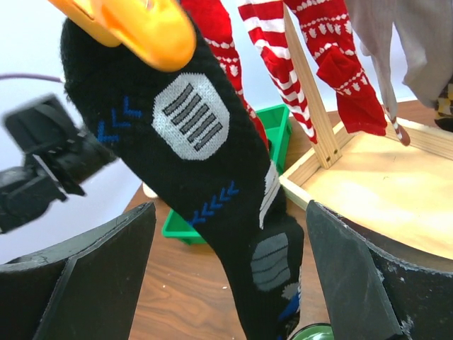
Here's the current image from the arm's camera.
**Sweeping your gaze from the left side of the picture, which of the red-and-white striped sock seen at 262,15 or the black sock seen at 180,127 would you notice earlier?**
the black sock

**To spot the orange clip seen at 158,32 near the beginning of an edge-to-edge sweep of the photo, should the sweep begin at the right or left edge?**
left

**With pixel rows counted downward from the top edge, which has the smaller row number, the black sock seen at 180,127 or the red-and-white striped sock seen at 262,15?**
the red-and-white striped sock

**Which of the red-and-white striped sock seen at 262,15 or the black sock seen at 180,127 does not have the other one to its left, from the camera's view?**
the black sock

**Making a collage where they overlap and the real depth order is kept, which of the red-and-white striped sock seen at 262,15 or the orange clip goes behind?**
the red-and-white striped sock

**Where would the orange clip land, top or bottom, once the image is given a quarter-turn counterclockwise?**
bottom

